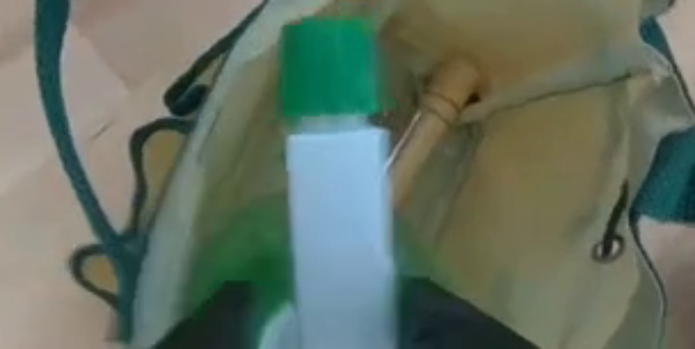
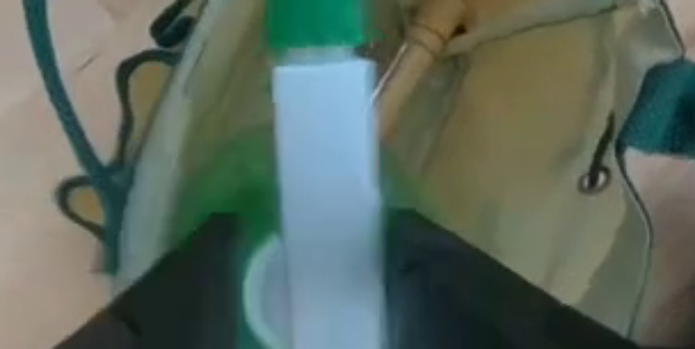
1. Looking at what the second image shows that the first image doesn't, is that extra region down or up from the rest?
Down.
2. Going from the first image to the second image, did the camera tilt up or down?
Down.
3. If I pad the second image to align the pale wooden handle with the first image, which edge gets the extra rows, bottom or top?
Top.
